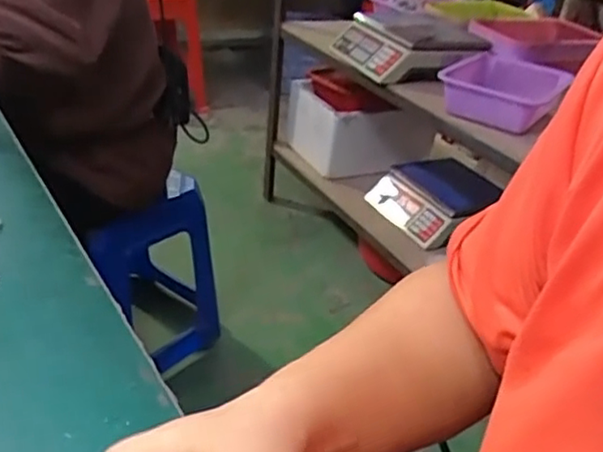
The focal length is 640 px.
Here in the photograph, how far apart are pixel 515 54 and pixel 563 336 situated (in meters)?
1.219

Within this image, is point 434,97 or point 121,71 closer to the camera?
point 121,71

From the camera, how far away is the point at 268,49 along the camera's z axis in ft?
8.777

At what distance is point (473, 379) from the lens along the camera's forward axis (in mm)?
348

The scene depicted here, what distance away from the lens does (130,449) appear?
23.7 centimetres

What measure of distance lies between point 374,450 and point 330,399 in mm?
53

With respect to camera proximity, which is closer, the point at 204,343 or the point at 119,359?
the point at 119,359

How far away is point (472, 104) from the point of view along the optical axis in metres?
1.185

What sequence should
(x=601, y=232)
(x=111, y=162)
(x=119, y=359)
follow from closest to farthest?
(x=601, y=232)
(x=119, y=359)
(x=111, y=162)

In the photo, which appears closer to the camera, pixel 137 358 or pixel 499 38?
pixel 137 358

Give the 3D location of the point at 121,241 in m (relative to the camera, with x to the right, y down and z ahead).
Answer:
(-0.329, 0.029, 1.174)

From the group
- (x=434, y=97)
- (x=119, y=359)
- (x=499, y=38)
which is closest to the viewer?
(x=119, y=359)

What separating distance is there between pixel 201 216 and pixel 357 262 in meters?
0.626

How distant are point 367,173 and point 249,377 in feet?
2.039

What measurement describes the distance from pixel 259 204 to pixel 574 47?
3.037 ft

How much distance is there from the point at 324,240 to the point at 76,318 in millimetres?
1404

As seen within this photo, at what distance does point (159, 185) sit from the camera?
1.173 m

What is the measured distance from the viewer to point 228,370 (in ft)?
4.844

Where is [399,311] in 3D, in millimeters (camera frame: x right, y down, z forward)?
(55, 48, 359)

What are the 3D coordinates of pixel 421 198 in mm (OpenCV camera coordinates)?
(286, -64, 1521)

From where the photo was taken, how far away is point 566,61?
133.2 centimetres

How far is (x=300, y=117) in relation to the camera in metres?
1.695

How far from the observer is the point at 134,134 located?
106.2 centimetres
